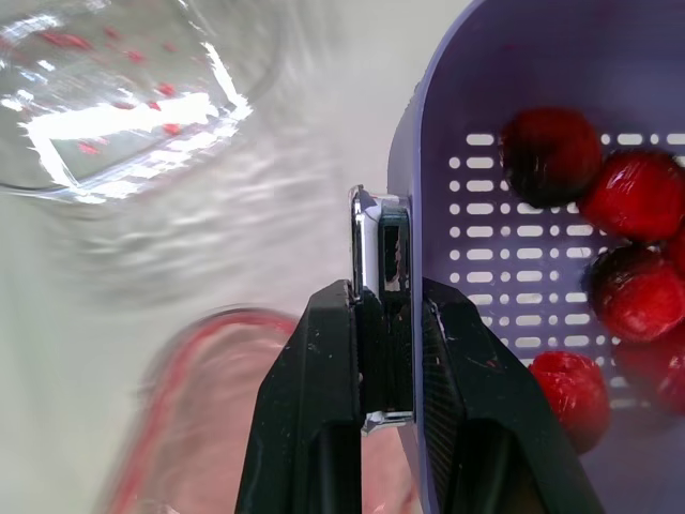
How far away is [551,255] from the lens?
0.435ft

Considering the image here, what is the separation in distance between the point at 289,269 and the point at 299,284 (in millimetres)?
10

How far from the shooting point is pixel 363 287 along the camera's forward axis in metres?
0.080

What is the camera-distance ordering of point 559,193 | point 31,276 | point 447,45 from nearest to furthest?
point 447,45
point 559,193
point 31,276

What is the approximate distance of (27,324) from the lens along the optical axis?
0.684 ft

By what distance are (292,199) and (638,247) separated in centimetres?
16.9

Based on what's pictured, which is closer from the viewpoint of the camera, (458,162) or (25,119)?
(458,162)

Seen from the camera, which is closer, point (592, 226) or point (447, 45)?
point (447, 45)

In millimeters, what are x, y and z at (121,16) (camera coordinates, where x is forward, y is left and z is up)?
(237, 125, 136)

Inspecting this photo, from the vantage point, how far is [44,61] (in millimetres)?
224

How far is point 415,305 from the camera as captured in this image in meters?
0.076

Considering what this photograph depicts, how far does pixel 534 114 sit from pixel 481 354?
0.273 ft

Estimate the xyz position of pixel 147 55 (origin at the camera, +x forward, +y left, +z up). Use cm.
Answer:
(23.6, 11.0, 11.4)

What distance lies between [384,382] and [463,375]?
19 mm

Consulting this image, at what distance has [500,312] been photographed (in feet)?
0.438

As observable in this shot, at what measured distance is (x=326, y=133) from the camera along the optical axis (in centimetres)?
25.3

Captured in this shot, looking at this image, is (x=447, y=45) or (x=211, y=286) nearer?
(x=447, y=45)

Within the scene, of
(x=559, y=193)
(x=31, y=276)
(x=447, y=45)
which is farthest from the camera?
(x=31, y=276)

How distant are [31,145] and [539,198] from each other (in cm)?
24.3

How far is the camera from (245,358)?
8.87 inches

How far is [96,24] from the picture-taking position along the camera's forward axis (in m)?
0.233

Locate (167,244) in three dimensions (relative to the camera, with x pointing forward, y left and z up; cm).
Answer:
(22.6, 9.4, 0.7)

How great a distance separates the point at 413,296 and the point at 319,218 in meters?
0.175
